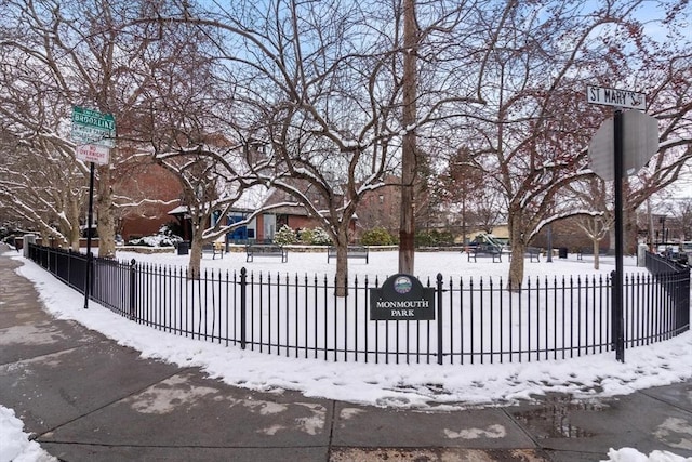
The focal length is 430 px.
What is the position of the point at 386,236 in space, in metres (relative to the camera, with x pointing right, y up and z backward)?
(3.21, -0.43, -33.84)

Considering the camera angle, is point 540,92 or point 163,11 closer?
point 163,11

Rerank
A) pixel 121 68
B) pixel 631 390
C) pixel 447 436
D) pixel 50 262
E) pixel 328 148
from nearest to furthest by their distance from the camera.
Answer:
pixel 447 436, pixel 631 390, pixel 121 68, pixel 328 148, pixel 50 262

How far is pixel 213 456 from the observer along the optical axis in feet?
11.4

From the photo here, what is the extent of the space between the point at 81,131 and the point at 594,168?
8.92 m

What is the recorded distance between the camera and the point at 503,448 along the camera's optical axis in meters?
3.59

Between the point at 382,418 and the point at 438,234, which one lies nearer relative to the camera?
the point at 382,418

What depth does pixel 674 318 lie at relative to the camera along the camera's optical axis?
24.1 ft

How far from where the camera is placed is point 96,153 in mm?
8758

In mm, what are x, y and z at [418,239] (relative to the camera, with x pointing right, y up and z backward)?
(6149, -729, -36062)

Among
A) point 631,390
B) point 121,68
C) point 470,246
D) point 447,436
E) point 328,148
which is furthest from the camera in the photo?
point 470,246

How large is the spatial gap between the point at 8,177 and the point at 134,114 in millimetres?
23943

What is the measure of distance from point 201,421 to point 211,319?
4429mm

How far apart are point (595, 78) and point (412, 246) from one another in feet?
17.1

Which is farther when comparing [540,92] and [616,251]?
[540,92]

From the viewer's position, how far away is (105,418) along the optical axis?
4121 millimetres

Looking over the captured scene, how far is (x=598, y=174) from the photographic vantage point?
5.75 meters

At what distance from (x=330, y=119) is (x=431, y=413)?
6.68 m

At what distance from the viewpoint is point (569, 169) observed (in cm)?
983

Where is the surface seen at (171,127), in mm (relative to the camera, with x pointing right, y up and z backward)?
(-3369, 2003, -8258)

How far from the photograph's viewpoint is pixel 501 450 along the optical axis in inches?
140

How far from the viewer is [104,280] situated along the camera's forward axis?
9.81m

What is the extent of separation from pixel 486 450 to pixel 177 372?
3.76 metres
